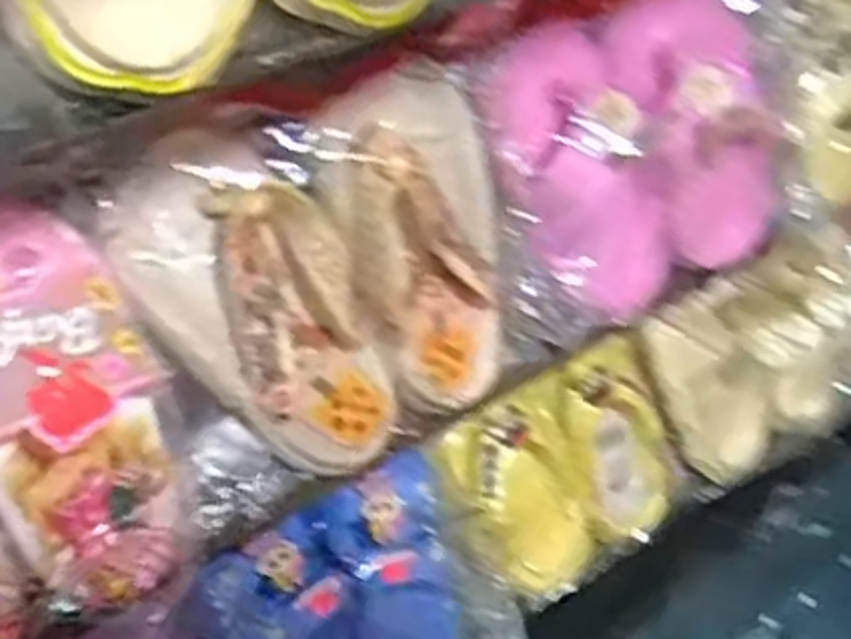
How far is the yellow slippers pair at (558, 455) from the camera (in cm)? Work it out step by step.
Endpoints: (460, 534), (665, 421)
Real size ≈ 16.3 cm
Size in the image = √((665 − 460)² + (534 − 421)²) = 234 px
Focal length ≈ 1130 px
Depth = focal length × real size / size in the image = 1130 × 16.3 / 234 = 78.7 cm
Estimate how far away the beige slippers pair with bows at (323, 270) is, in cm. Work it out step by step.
Endpoints: (104, 258), (483, 140)
Real size ≈ 19.0 cm
Size in the image = √((483 − 104)² + (258 − 140)²) = 397 px
Depth = focal length × real size / size in the image = 1130 × 19.0 / 397 = 54.1 cm
